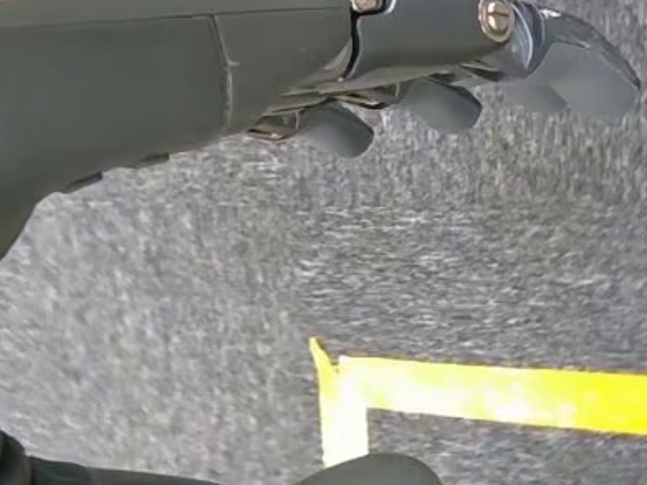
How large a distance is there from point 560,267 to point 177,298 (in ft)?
1.837

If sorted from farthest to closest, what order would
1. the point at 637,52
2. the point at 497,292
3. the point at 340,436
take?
the point at 340,436, the point at 497,292, the point at 637,52

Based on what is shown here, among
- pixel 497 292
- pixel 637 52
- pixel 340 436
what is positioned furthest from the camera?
pixel 340 436

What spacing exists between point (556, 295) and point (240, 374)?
1.528 ft

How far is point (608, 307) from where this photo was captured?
694mm

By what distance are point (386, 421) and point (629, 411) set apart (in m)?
0.299

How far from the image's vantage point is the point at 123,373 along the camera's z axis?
3.729ft

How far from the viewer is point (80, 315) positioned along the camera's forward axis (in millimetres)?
1180

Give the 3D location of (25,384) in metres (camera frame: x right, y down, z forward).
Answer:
(-0.490, 0.240, 1.279)

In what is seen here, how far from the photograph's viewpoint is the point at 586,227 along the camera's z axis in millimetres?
701

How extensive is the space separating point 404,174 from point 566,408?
0.318 m

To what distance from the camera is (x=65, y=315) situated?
1.201 metres

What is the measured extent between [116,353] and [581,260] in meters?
0.735

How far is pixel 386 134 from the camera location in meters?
0.828

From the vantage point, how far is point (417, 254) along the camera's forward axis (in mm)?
820

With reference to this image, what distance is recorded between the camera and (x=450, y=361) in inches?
31.77

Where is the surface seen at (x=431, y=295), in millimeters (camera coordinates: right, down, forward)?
(125, 61, 815)

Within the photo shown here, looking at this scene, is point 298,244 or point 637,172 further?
point 298,244

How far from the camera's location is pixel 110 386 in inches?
45.63

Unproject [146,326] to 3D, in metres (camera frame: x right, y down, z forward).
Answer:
(-0.253, 0.125, 1.097)

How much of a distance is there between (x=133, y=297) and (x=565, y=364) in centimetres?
65.3
